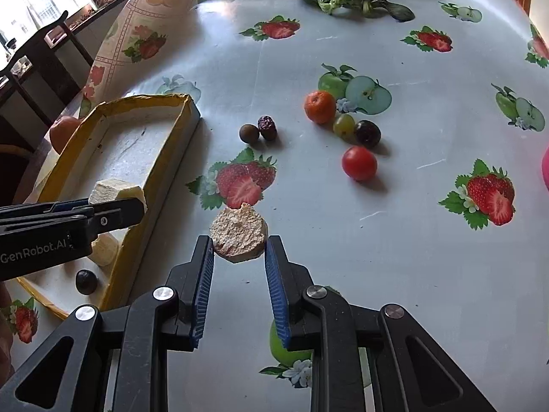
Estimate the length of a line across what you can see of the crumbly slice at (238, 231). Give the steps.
Actual size ~ 2.7 cm
Opposite edges: (232, 208), (247, 260)
Size in the image = sqrt((247 - 232)**2 + (260 - 208)**2) = 54 px
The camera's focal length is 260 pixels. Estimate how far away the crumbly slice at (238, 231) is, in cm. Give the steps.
Distance from the camera = focal length * actual size / size in the image = 260 * 2.7 / 54 = 13.0 cm
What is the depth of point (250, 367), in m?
0.151
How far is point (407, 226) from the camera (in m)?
0.178
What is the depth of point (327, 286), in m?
0.174
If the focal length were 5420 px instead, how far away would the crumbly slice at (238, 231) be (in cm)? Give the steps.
Distance from the camera = focal length * actual size / size in the image = 5420 * 2.7 / 54 = 271.0 cm
